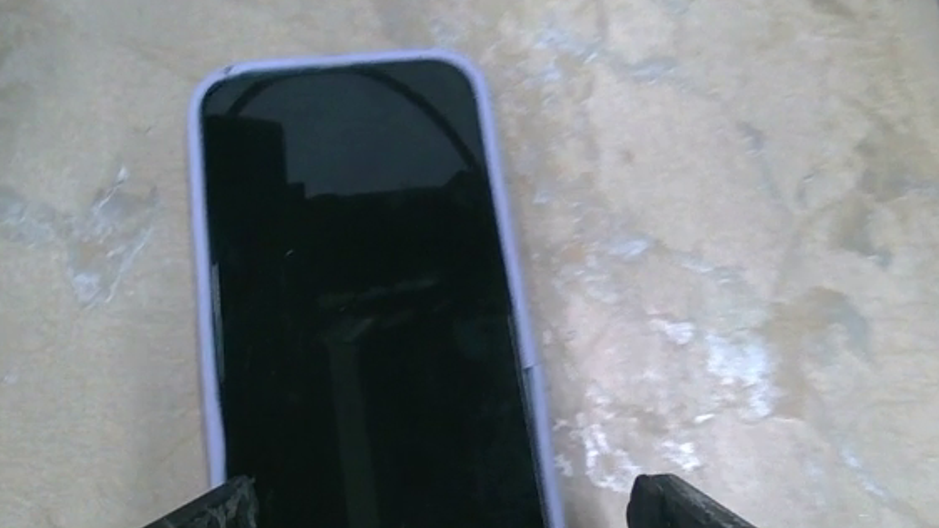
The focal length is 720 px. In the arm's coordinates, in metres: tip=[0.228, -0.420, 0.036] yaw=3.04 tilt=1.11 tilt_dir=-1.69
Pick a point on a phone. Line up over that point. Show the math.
Phone: pixel (378, 415)
Where the gripper would land: (458, 502)
Offset right in the image ≈ -0.019 m
Offset up in the image ≈ 0.019 m
Image right, in the arm's axes = (cos(yaw), sin(yaw)) = (cos(3.04), sin(3.04)) = (-0.995, 0.101)
Image up, in the arm's axes = (-sin(yaw), cos(yaw)) = (-0.101, -0.995)
Move = offset right × image right + offset up × image up = -0.019 × (-0.995, 0.101) + 0.019 × (-0.101, -0.995) = (0.017, -0.021) m
Target = tip + move = (0.228, -0.420) + (0.017, -0.021) = (0.245, -0.441) m
Distance to move = √(0.017² + (-0.021)²) = 0.027 m
Lined up before moving (within 0.02 m)? 0.027 ≥ 0.02, so no
